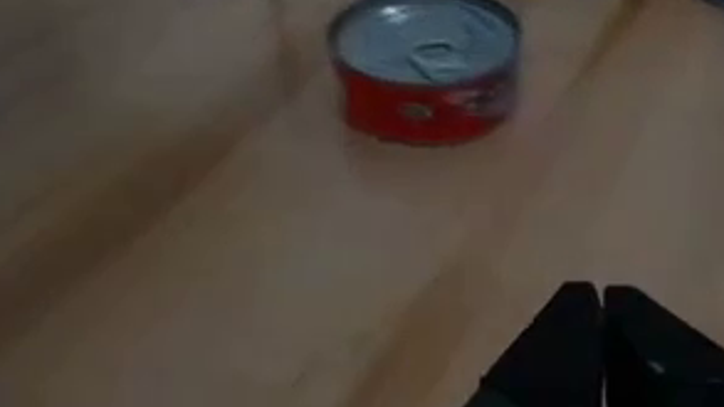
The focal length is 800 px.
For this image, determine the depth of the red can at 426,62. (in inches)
approximately 13.3 inches
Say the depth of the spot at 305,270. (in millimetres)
approximately 299 millimetres
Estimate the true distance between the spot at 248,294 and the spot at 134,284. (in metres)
approximately 0.041 metres
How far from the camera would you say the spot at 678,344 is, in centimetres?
approximately 8.0 centimetres
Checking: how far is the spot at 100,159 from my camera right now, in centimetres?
approximately 35.9 centimetres
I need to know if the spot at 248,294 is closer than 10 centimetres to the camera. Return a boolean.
false
